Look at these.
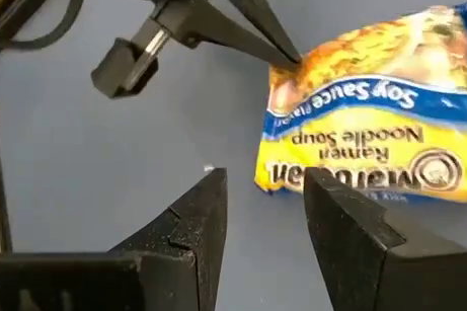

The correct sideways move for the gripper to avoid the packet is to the left.
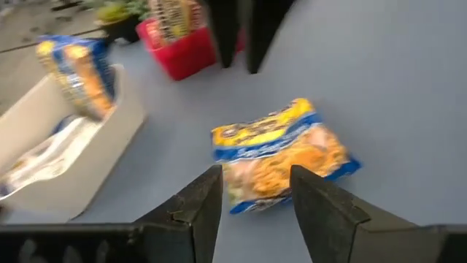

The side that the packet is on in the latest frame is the left.
